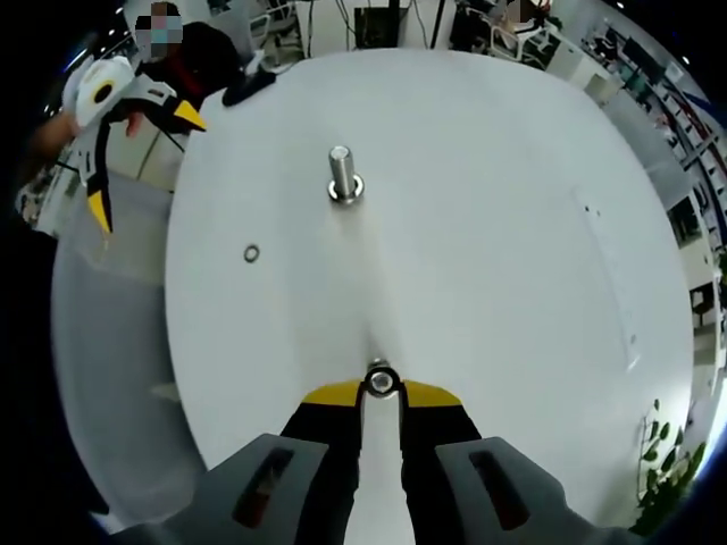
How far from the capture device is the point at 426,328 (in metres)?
0.205

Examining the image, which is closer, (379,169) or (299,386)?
(299,386)

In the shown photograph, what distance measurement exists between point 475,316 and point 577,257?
178 mm

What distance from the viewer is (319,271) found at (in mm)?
219

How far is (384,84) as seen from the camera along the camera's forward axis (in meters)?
0.302

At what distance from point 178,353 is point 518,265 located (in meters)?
0.385

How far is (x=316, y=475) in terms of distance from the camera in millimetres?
42

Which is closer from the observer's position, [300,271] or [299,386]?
[299,386]

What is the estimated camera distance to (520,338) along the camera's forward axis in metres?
0.201

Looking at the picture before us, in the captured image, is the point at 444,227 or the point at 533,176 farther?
the point at 533,176

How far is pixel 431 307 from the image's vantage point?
21.0 cm

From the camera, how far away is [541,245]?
22.7 centimetres

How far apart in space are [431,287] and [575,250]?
21.2 centimetres

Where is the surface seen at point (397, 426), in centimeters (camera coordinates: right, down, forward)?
(2.2, 13.1, 18.2)

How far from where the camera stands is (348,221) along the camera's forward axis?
23.2 centimetres

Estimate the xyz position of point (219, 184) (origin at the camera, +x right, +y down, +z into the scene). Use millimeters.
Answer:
(-198, -121, 250)

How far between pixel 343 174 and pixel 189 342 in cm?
23.6

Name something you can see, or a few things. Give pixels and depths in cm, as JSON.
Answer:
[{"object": "large upright bolt", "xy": [342, 175], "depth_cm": 19.3}, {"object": "small washer", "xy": [382, 380], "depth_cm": 12.3}]
